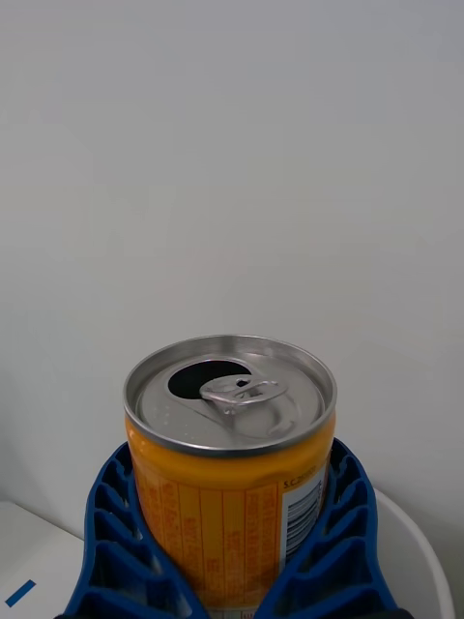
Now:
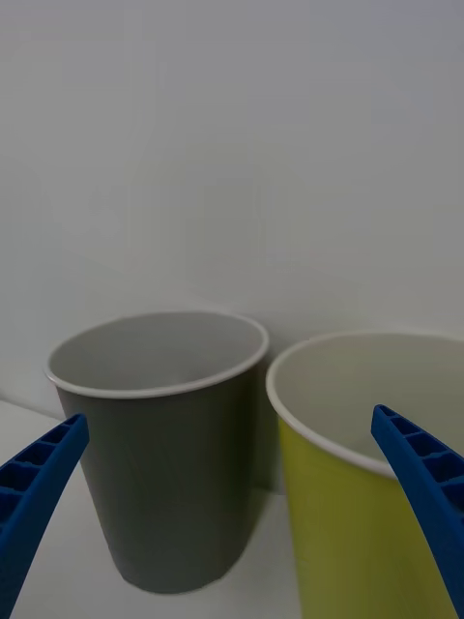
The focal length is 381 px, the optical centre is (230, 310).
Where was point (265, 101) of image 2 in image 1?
[385, 184]
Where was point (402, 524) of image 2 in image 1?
out of view
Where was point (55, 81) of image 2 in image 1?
[78, 186]
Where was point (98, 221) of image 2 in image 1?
[148, 350]
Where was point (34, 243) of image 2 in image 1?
[76, 371]
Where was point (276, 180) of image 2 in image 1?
[416, 302]
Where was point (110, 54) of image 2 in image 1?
[141, 145]
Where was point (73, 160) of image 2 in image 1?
[110, 277]
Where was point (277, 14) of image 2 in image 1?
[396, 48]
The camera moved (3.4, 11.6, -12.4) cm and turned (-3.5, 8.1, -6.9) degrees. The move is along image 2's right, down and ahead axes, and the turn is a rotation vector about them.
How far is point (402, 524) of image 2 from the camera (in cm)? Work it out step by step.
Match in image 1: out of view, so can't triangulate
Depth by eye: about 19.4 cm
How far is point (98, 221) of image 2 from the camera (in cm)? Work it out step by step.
Match in image 1: (148, 350)
Lens distortion: small
Without the rotation = (148, 350) rotated by (3.5, -8.1, 6.9) degrees = (87, 314)
Parallax in y = 314 - 221 = 93 px
Pixels from centre = 314 - 310 = 4 px
Depth = (focal length * move down - pixels from centre * move ahead) / parallax = (381 * 11.6 - 4 * (-12.4)) / 93 = (4419.6 - (-49.6)) / 93 = 4469.2 / 93 = 48.1 cm
